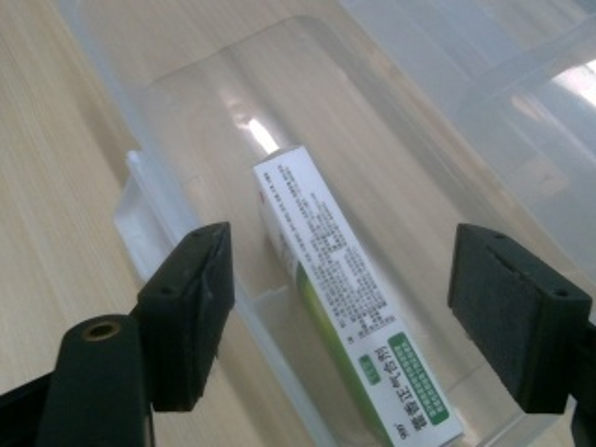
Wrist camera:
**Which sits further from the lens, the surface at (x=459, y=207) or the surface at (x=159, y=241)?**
surface at (x=459, y=207)

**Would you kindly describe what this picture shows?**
Two dark gripper fingers are positioned above a clear plastic container on a wooden-looking surface, with a slim white and green carton inside it.

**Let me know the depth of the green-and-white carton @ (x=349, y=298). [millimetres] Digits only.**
167

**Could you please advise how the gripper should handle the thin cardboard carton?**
Grip it gently across its narrow sides so the cardboard isn't crushed.

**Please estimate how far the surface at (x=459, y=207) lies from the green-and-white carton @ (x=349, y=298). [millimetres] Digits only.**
160

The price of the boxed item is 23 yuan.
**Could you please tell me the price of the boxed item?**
23 yuan

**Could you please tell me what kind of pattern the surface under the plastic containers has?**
A light wood grain

